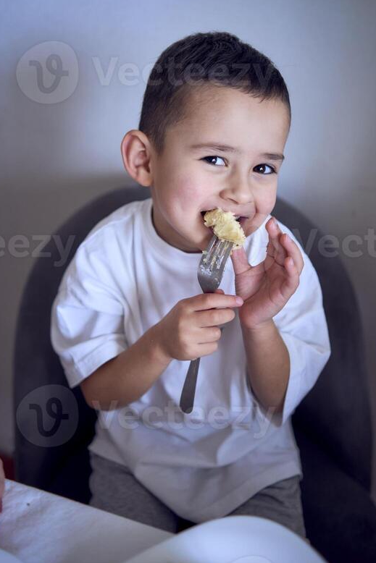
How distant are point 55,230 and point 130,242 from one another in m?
0.34

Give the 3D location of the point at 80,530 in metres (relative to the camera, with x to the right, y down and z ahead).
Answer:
(-0.11, 0.27, 0.59)

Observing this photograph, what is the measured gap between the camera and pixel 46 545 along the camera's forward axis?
58 cm

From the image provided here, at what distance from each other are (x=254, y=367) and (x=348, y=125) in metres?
0.41

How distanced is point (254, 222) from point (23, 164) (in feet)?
2.19

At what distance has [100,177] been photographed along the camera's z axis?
3.66 feet

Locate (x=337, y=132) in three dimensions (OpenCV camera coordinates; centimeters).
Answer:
(24, -24, 87)

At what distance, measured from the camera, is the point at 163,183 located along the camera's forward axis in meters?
0.76

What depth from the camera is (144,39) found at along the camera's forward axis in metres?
0.92

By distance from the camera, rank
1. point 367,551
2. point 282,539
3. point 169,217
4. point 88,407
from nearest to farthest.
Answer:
point 282,539 → point 169,217 → point 367,551 → point 88,407

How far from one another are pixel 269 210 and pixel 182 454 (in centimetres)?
45

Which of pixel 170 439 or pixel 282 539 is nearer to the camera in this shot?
pixel 282 539

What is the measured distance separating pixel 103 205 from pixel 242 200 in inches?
19.3

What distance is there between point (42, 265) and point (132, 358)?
37 centimetres

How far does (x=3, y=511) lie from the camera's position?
630mm

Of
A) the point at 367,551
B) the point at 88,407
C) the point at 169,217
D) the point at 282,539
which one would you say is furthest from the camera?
the point at 88,407

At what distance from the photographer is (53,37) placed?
1.02m

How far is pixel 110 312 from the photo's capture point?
92 centimetres

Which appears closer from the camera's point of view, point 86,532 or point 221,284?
point 86,532

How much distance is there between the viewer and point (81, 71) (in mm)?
1023

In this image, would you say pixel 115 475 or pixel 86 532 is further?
pixel 115 475

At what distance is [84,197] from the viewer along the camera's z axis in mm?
1161

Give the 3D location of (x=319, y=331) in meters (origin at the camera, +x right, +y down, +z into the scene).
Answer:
(0.21, 0.08, 0.88)
